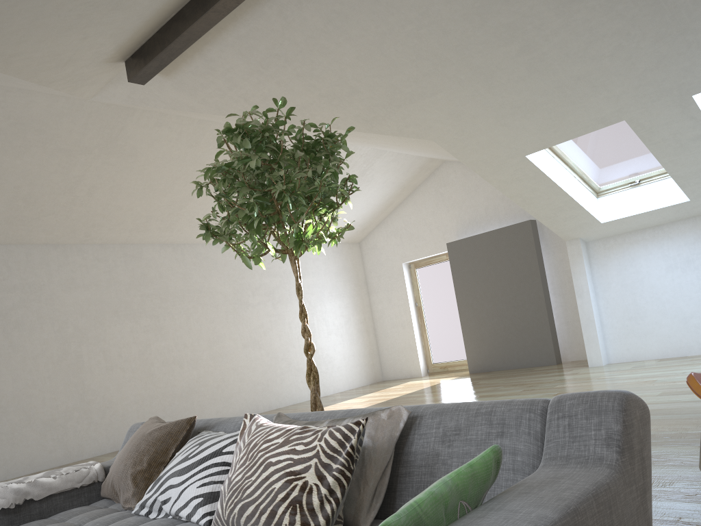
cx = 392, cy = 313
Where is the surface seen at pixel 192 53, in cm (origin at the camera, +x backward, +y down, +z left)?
(-525, -224, 173)

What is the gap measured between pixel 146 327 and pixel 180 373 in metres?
0.83

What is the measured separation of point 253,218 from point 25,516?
5.04ft

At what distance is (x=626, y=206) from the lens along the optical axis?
7.39 metres

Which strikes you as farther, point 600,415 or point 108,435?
point 108,435

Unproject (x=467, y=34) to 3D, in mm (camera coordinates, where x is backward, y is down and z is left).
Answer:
(-4792, -2198, -589)

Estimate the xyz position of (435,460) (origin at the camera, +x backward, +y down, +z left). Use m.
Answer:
(-1.68, 0.41, -0.12)

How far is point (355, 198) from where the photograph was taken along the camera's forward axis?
407 inches

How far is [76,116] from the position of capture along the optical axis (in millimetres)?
6110

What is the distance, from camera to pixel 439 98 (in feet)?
18.2

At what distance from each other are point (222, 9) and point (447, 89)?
200 centimetres

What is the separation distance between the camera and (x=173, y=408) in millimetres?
8653

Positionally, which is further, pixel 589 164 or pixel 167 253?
pixel 167 253

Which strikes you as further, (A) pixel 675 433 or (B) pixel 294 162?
(A) pixel 675 433

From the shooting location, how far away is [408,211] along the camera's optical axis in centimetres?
1118

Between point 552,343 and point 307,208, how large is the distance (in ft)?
23.4

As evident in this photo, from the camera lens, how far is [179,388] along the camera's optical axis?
8.77m

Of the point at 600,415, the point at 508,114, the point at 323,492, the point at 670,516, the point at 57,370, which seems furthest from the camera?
the point at 57,370

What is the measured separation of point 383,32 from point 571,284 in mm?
5524

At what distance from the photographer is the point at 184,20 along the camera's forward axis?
4686 millimetres

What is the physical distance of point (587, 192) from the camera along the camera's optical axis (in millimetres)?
7416

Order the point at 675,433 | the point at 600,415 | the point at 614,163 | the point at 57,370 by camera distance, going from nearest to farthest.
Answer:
the point at 600,415 < the point at 675,433 < the point at 614,163 < the point at 57,370

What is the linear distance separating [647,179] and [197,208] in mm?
5902
